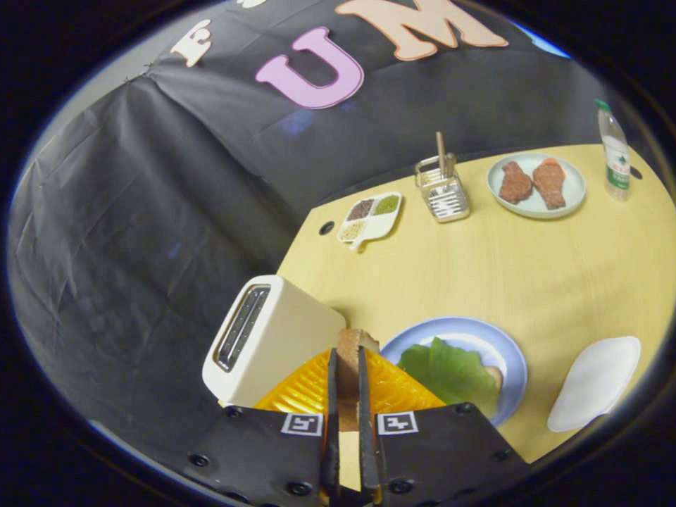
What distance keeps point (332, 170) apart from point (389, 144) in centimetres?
22.8

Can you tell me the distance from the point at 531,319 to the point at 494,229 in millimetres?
191

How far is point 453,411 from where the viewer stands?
0.186ft

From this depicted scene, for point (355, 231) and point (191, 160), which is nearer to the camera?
point (355, 231)

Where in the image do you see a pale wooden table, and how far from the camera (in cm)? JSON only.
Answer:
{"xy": [528, 282], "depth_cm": 24.3}

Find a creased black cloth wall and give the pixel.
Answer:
[127,232]

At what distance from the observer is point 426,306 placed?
329 mm

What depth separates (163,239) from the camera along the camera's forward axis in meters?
0.608

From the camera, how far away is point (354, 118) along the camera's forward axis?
23.29 inches

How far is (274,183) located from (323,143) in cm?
28.6

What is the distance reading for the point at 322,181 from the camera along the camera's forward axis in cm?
81.3

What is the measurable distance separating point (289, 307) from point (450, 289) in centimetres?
23.9

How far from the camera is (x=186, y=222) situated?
67.1cm

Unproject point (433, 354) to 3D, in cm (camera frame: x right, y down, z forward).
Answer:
(11.8, 14.4, 24.5)

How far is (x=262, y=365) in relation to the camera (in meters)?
0.236

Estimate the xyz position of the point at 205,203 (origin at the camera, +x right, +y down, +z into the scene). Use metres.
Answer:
(-0.483, -0.213, 0.725)

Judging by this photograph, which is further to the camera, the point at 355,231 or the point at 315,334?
the point at 355,231

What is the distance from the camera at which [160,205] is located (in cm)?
60.4

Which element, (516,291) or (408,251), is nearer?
(516,291)
